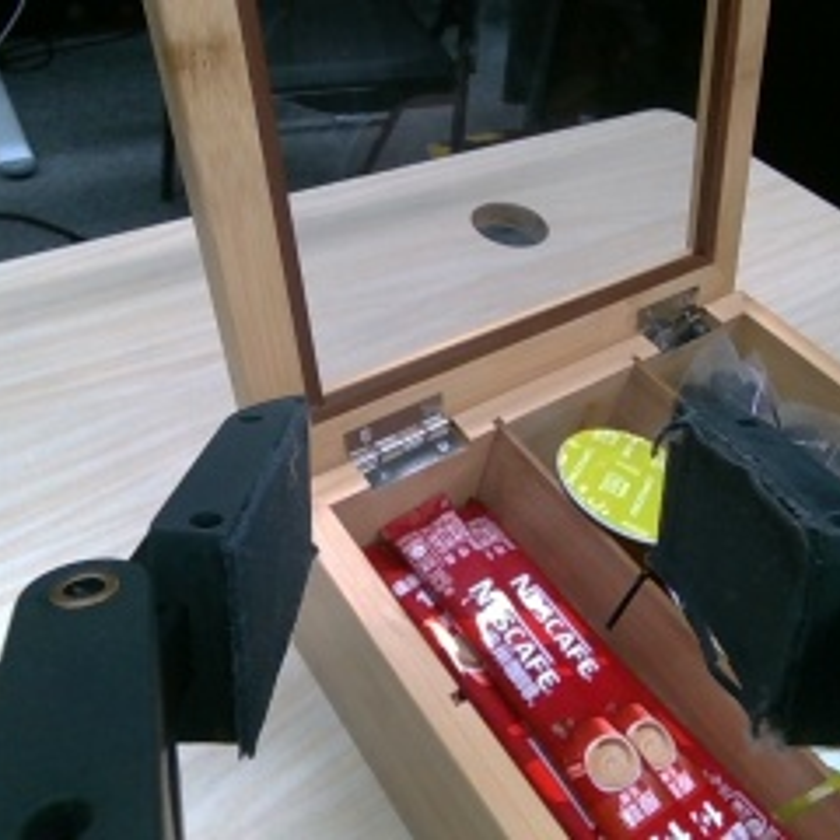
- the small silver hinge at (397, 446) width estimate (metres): 0.02
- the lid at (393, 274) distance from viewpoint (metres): 0.24
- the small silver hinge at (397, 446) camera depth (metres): 0.25
